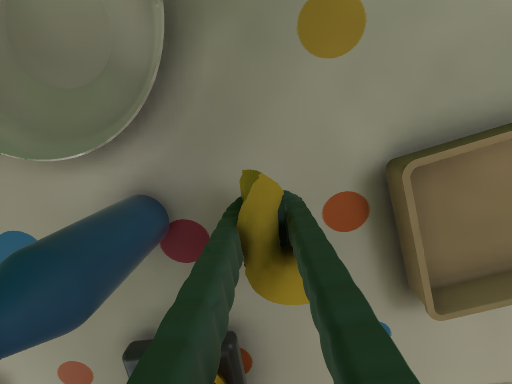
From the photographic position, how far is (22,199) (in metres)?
0.314

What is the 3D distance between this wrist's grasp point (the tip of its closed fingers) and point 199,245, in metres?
0.129

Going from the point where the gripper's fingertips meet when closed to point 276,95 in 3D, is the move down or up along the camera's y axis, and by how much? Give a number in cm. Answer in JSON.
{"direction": "up", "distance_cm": 12.8}

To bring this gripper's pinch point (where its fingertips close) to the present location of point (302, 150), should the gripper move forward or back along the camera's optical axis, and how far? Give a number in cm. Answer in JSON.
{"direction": "forward", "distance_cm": 5.5}

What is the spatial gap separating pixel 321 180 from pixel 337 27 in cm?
16.0

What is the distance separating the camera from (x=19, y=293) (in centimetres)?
14.3

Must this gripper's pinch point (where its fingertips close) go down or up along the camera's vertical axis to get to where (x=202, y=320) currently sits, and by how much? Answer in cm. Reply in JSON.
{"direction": "down", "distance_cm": 2.6}

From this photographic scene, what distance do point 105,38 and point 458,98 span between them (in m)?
0.380

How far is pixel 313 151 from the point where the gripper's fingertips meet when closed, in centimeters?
10.5

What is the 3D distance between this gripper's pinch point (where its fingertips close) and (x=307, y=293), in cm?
11.0

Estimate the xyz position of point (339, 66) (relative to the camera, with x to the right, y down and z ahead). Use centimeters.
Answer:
(8.9, -13.3, 26.6)

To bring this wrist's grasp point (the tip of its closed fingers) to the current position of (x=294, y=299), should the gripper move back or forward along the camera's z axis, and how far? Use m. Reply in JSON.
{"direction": "back", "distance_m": 0.040}

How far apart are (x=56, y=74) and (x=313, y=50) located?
277mm

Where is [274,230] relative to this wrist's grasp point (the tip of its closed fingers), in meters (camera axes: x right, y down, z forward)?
(0.004, 0.006, -0.052)

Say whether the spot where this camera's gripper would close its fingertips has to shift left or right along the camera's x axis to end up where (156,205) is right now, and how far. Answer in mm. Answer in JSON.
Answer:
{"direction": "left", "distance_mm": 126}

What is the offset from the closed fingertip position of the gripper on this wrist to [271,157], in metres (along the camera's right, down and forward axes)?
(0.009, -0.062, 0.059)

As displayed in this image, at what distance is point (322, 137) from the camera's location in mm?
284

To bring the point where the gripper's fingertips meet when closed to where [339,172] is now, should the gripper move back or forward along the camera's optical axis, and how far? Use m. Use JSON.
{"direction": "forward", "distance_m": 0.060}

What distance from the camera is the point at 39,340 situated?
0.150 meters

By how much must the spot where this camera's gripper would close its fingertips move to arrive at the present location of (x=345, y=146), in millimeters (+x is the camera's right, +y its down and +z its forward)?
(93, -74, 53)
